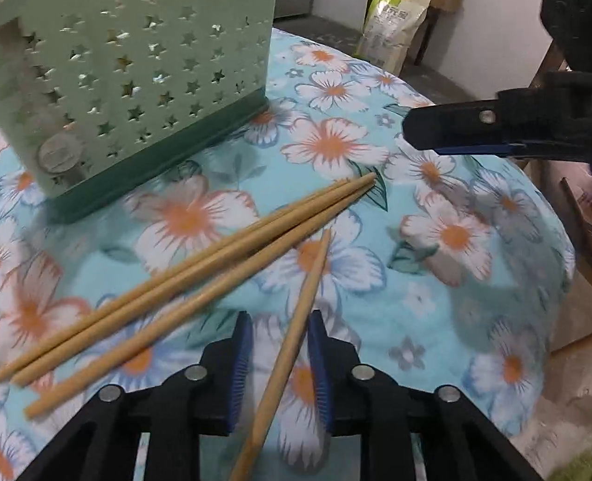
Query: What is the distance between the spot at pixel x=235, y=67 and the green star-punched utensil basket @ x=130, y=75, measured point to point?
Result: ~7.2 centimeters
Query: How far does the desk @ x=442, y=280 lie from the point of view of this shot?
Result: ~14.1 centimeters
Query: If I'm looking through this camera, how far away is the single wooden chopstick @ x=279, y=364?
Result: ~11.0 centimeters
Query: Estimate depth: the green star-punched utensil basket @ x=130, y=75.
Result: ~10.7 centimeters
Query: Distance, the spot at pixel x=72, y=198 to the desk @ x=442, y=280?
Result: ~21.8 centimeters
